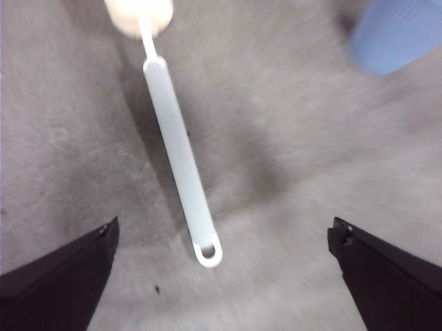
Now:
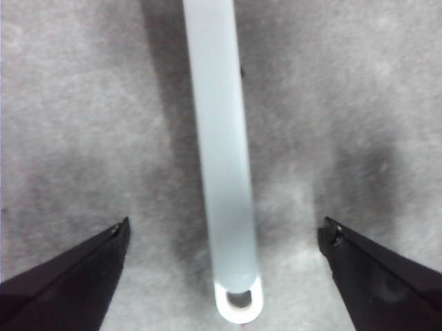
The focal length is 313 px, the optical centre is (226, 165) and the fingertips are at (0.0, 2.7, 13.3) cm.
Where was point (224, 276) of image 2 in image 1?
[198, 239]
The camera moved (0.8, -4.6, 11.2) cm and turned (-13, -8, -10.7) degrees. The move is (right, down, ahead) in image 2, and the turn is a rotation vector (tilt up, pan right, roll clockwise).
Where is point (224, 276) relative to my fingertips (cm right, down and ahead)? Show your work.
Same point in image 1: (198, 239)
Lens distortion: small
With the camera's turn undone = (198, 239) rotated by (13, 8, 10.7) degrees = (236, 165)
Shift in y = 165 - 276 = -111 px
Pixels from centre = 165 - 165 = 0 px
Depth = (focal length * move down - pixels from centre * move ahead) / shift = (313 * (-4.6) - 0 * 11.2) / (-111) = (-1439.8 - 0) / (-111) = -1439.8 / (-111) = 13.0 cm
Right of the camera = (x - centre x) * depth / focal length = (224 - 226) * 13.0 / 313 = -0.1 cm
Down from the camera = (y - centre y) * depth / focal length = (276 - 165) * 13.0 / 313 = 4.6 cm
From the fingertips = (right, down, depth) - fingertips = (-0.1, 4.6, 13.0) - (0.0, 2.7, 13.3) = (-0.1, 1.9, -0.3) cm
Between the fingers? maybe
